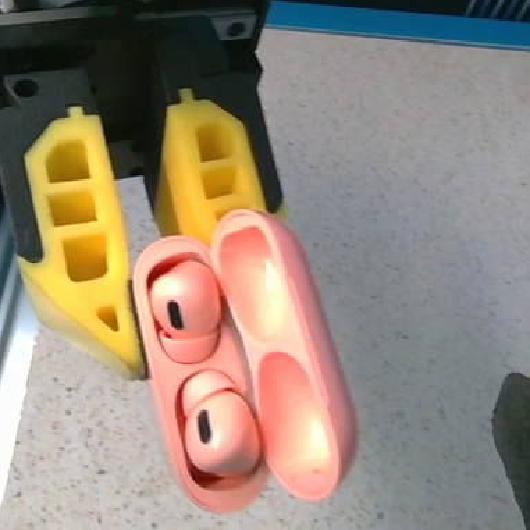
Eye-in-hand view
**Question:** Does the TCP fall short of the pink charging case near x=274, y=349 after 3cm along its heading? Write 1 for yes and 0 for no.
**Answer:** 0

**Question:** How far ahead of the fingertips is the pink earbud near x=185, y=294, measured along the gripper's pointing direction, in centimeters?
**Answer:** 2.6cm.

